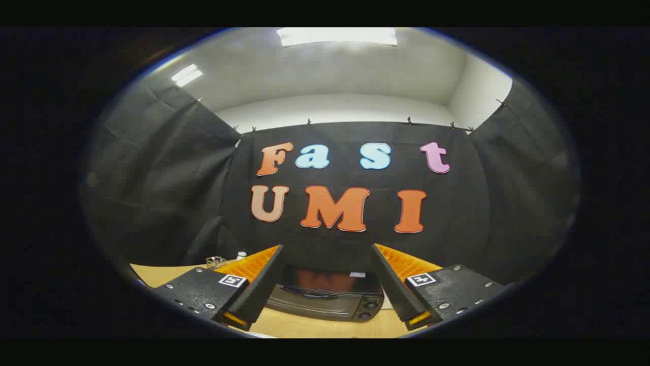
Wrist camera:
Is the point at x=275, y=109 or the small square black-and-white marker at x=232, y=281 the nearer one? Answer: the small square black-and-white marker at x=232, y=281
i need the depth for the point at x=258, y=222 Answer: 108 cm
Distance of the point at x=302, y=133 from the lens? Answer: 119 cm
In terms of distance from the camera, does the point at x=398, y=102 exceed the point at x=229, y=217? True or false? Answer: true
